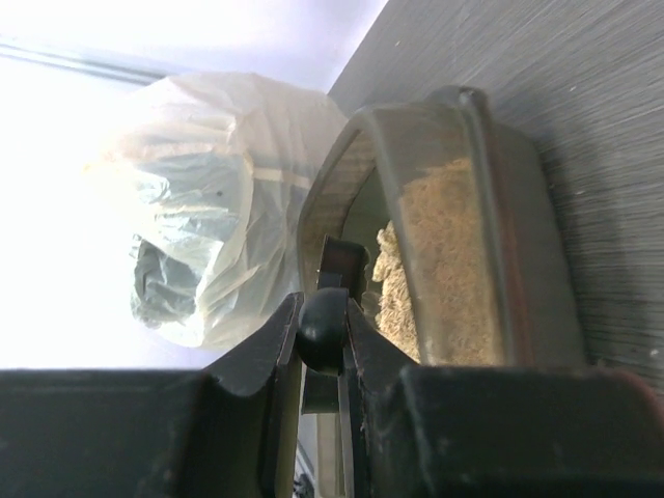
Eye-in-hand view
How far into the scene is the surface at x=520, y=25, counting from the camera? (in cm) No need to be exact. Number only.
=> 29
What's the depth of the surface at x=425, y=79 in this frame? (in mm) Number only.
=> 419
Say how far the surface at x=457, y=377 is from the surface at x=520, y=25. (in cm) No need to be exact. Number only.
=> 33
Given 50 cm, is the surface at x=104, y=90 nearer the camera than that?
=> no
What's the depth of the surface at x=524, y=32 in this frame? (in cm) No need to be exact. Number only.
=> 28
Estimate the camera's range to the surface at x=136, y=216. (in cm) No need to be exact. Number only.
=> 32
